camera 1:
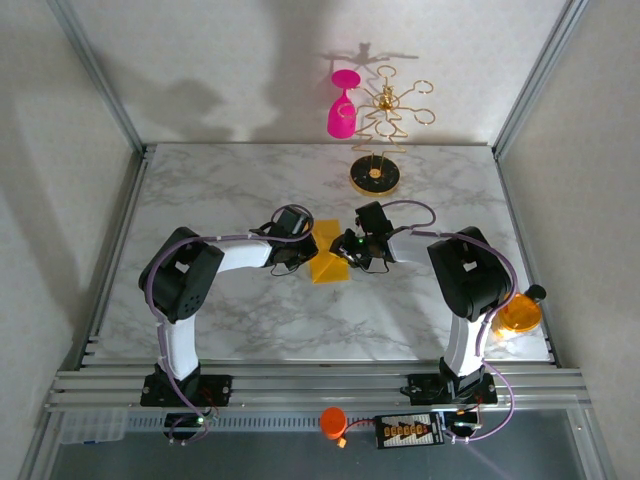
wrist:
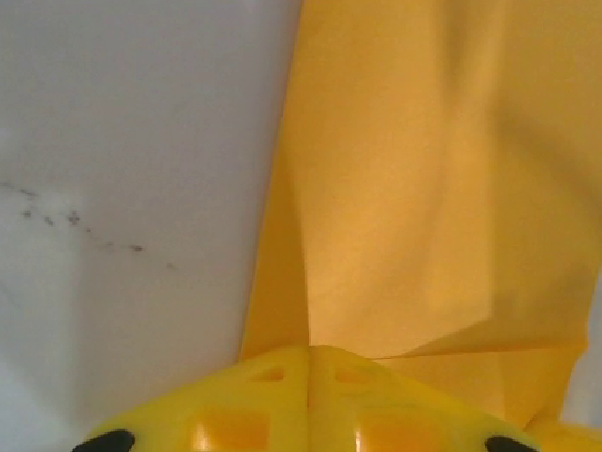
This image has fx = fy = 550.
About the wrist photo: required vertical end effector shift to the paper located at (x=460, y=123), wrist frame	0.037m up.
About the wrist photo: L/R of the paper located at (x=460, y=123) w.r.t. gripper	Right.
